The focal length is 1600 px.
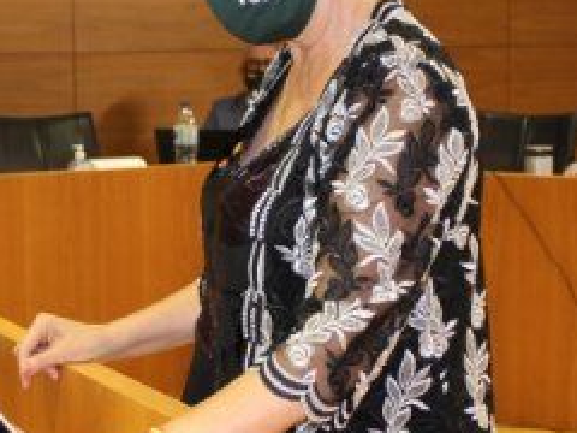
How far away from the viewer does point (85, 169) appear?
5.57 meters

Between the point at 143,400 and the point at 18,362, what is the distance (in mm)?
288

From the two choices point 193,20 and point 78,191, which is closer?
point 78,191

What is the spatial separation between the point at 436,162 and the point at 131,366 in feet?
13.4

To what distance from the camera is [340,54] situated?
182cm

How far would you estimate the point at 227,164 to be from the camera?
1975 mm

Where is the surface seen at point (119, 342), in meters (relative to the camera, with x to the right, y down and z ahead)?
(-0.22, 0.17, 2.09)

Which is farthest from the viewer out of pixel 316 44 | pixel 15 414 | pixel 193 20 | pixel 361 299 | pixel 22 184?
pixel 193 20

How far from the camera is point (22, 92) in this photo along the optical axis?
24.6 ft

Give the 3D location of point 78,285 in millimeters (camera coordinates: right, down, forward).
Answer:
(-729, 237, 5522)

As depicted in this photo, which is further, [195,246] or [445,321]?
[195,246]

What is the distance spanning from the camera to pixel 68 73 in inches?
299

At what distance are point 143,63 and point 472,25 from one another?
191 centimetres

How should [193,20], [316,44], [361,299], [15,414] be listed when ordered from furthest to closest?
[193,20], [15,414], [316,44], [361,299]

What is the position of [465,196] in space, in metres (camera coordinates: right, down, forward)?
(0.18, -0.02, 1.66)

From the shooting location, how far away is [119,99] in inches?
304

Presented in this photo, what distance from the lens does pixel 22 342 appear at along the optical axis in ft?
6.81

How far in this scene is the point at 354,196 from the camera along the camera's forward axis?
1570 millimetres

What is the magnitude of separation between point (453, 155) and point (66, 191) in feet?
13.1

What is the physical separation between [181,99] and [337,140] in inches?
247

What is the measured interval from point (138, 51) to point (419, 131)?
625cm

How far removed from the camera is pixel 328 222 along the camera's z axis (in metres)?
1.59
